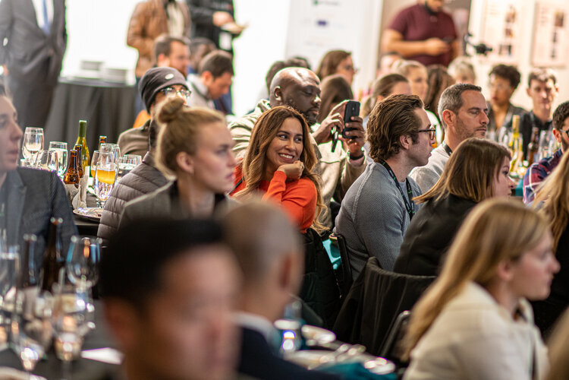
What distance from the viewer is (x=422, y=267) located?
17.0ft

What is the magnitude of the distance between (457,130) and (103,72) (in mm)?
6221

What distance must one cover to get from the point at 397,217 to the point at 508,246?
281 centimetres

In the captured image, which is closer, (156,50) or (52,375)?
(52,375)

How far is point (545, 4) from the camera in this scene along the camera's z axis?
747 inches

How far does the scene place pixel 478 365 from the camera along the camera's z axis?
10.4 feet

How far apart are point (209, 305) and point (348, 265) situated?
4.14 meters

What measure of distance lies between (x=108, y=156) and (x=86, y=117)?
646cm

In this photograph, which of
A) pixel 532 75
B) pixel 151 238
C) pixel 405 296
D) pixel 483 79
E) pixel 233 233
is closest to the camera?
pixel 151 238

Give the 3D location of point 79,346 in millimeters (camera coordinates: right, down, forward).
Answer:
(-454, 347, 3199)

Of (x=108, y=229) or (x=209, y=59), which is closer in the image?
(x=108, y=229)

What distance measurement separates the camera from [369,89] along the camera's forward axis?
13204 millimetres

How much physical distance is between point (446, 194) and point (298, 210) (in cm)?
104

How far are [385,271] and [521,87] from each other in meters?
15.2

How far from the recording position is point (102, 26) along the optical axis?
644 inches

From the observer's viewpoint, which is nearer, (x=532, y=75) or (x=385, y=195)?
(x=385, y=195)

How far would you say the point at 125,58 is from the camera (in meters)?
16.8

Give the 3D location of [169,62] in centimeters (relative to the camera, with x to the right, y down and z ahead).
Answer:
(-98, -109, 1237)

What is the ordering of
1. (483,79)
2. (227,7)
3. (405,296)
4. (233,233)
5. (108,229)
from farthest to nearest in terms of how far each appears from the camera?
(483,79) → (227,7) → (108,229) → (405,296) → (233,233)

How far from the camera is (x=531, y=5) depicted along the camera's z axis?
62.3ft

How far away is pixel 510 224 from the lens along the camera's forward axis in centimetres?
343

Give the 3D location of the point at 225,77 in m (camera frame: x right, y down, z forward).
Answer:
(-0.52, -0.99, 12.69)

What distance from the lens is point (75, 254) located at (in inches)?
142
